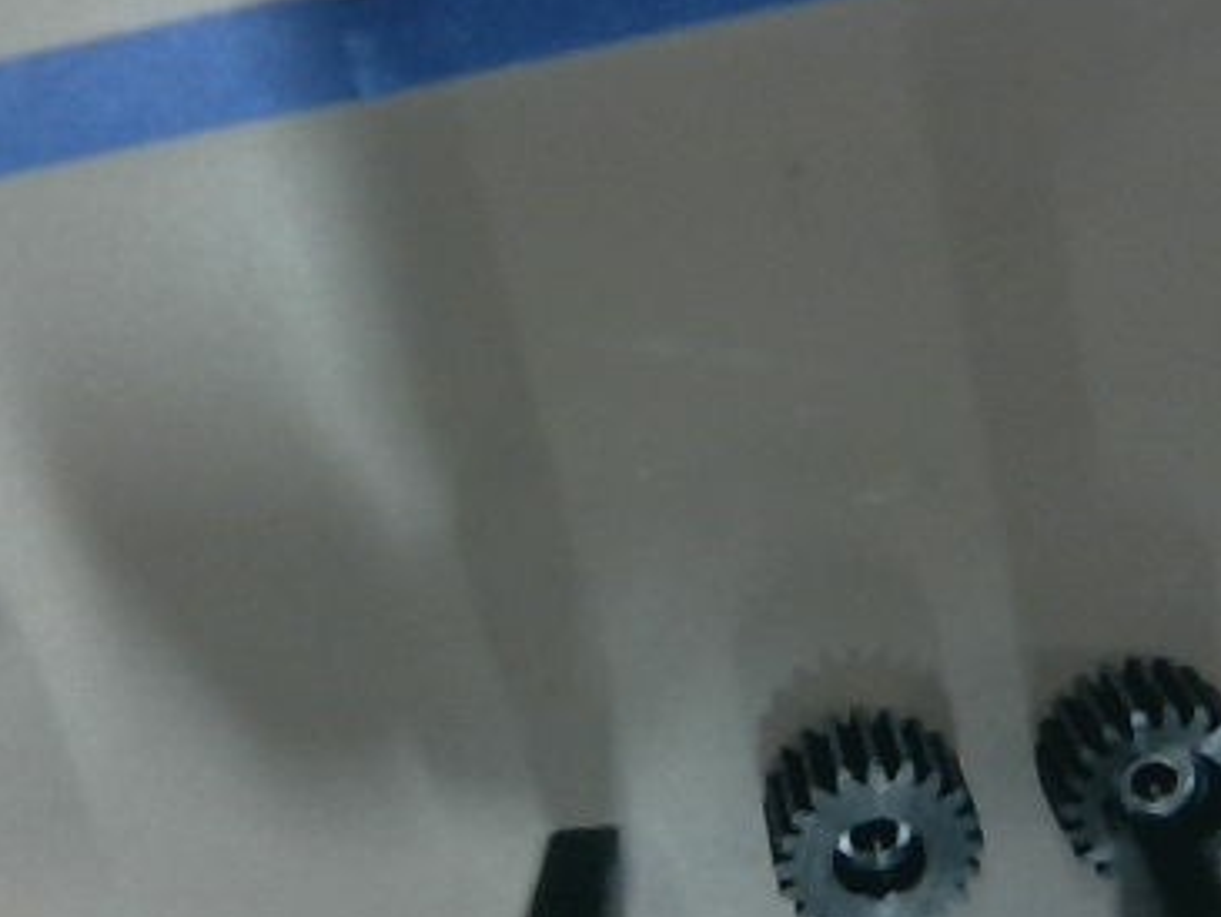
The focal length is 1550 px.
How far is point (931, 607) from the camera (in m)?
0.160
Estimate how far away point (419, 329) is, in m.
0.146
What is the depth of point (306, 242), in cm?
14.3
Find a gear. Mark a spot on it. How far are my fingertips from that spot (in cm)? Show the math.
Where the fingertips would meet: at (868, 910), depth ≈ 16.0 cm
Gear: at (878, 841), depth ≈ 16.0 cm
Forward = object depth - fingertip depth = 16.0 - 16.0 = 0.0 cm
Right of the fingertips ≈ 0.1 cm
Down from the fingertips ≈ -0.7 cm
Distance = sqrt(forward^2 + right^2 + down^2) = sqrt(0.0^2 + 0.1^2 + (-0.7)^2) = 0.7 cm
